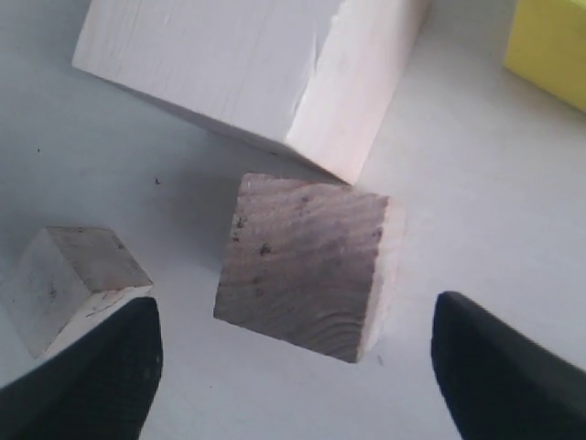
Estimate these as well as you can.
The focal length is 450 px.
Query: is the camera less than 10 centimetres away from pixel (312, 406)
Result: no
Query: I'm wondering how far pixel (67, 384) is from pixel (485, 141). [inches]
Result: 6.1 inches
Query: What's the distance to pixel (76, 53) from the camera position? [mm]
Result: 137 millimetres
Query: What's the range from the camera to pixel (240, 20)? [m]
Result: 0.118 metres
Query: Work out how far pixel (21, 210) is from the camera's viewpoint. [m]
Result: 0.250 metres
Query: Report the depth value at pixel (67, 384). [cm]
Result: 7.7 centimetres
